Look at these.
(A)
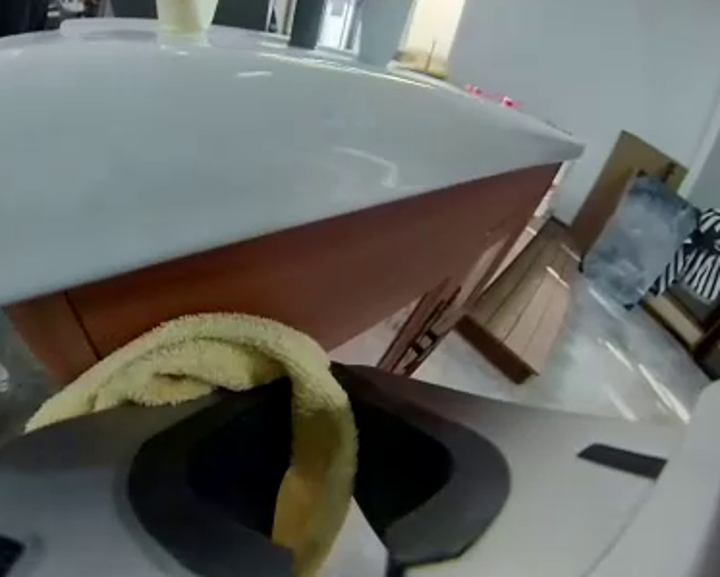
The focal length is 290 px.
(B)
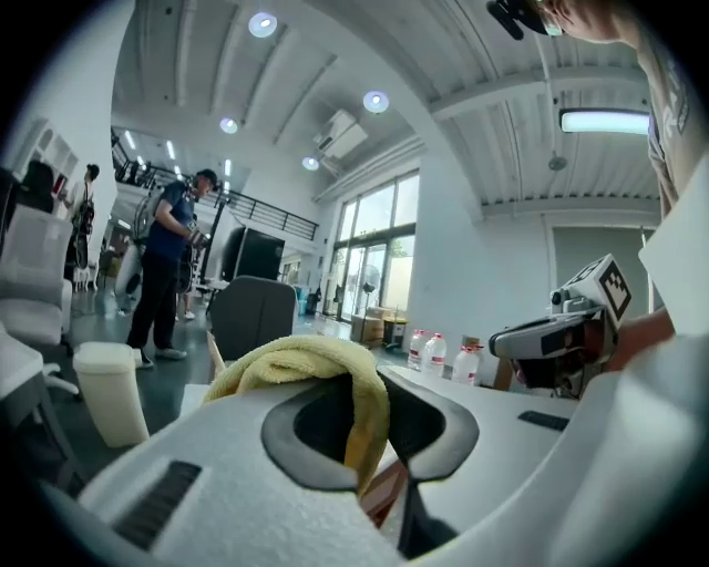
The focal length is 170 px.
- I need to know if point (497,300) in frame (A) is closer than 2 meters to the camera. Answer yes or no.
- yes
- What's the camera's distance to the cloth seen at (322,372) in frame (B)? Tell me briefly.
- 0.074 meters from the camera.
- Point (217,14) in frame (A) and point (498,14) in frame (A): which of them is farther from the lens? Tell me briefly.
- Point (498,14) in frame (A), by depth.
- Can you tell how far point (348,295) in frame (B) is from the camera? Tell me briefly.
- 4.875 meters or so.
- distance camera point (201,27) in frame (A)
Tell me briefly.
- Maybe 0.200 meters.
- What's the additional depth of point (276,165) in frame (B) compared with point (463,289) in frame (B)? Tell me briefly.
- Approximately 2.625 meters.
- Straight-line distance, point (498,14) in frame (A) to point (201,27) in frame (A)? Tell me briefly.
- About 3.099 meters.
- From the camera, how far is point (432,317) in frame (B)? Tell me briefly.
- Its depth is about 2.794 meters.
